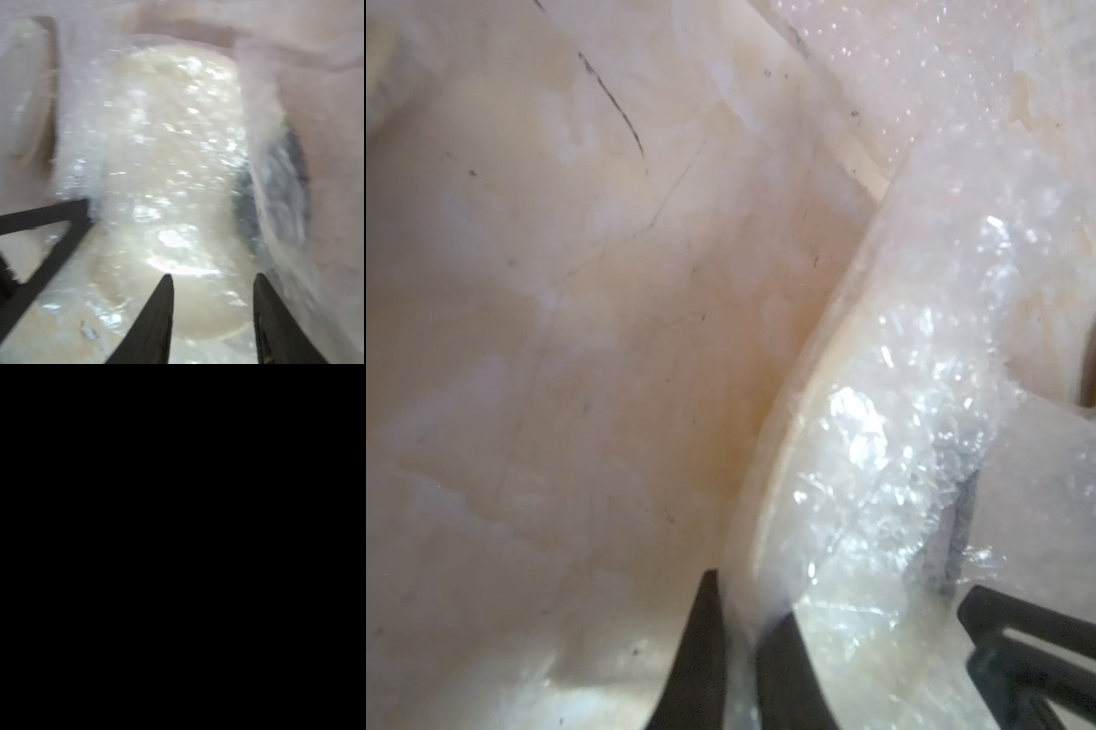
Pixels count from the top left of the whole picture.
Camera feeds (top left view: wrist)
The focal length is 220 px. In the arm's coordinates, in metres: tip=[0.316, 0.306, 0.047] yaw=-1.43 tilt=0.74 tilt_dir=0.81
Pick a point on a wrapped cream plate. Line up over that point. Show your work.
Wrapped cream plate: pixel (165, 125)
Where the gripper would land: (235, 270)
Error right in the picture ≈ -0.028 m
Error up in the picture ≈ 0.073 m
Picture right, in the arm's axes = (cos(yaw), sin(yaw)) = (cos(-1.43), sin(-1.43)) = (0.140, -0.990)
Picture up, in the arm's axes = (-sin(yaw), cos(yaw)) = (0.990, 0.140)
Move = error right × picture right + error up × picture up = -0.028 × (0.140, -0.990) + 0.073 × (0.990, 0.140) = (0.068, 0.038) m
Target = tip + move = (0.316, 0.306) + (0.068, 0.038) = (0.384, 0.344) m
Distance to move = √(0.068² + 0.038²) = 0.078 m
Already lined up (within 0.02 m)? 0.078 ≥ 0.02, so no
